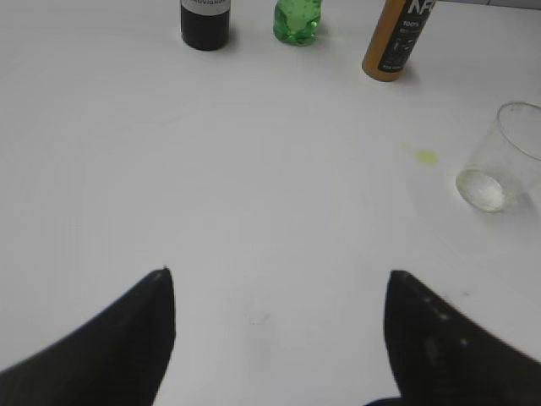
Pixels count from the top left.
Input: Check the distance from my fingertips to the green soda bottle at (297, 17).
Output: 44.5 cm
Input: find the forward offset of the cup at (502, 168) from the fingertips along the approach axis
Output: 24.4 cm
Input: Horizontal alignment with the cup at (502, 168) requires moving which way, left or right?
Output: right
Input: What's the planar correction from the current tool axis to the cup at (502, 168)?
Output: 19.4 cm right, 3.6 cm down
